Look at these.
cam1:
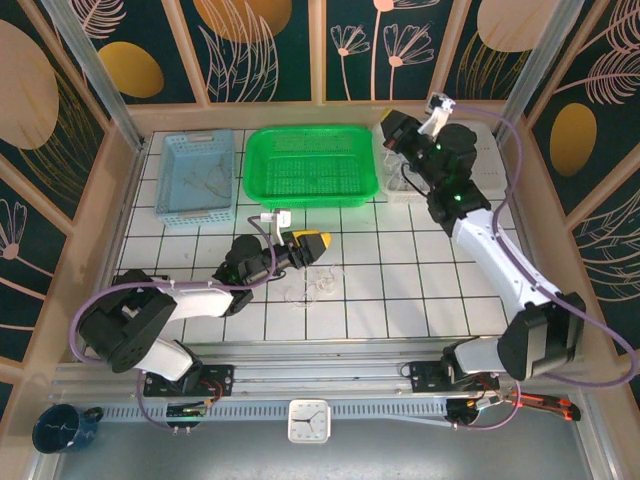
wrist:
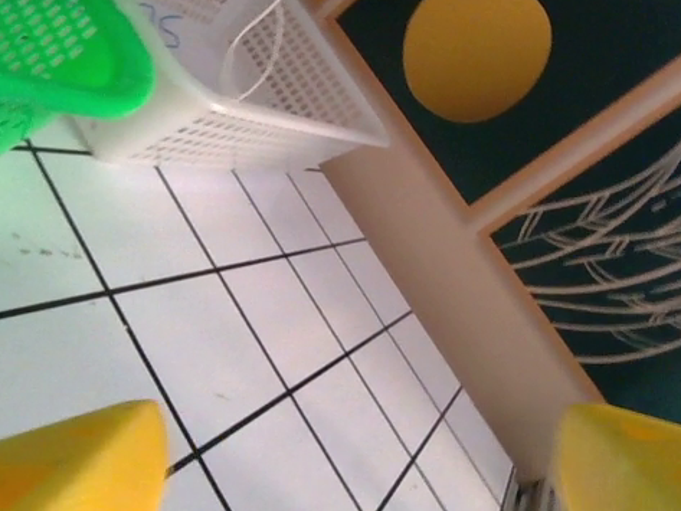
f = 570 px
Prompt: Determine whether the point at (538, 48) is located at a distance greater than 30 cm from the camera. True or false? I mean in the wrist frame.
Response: true

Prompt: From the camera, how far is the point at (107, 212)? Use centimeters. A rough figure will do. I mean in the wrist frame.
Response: Maybe 35 cm.

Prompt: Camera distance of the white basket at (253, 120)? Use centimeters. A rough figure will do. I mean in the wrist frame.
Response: It's roughly 35 cm from the lens.

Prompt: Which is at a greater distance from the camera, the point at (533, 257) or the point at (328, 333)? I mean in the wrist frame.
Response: My answer is the point at (533, 257).

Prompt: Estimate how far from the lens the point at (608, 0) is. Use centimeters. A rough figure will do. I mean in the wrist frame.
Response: 61 cm or so.

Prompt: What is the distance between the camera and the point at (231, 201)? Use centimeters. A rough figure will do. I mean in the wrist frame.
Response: The point at (231, 201) sits about 48 cm away.

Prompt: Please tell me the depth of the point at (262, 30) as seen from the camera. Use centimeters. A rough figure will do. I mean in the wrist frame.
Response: I'd say 63 cm.

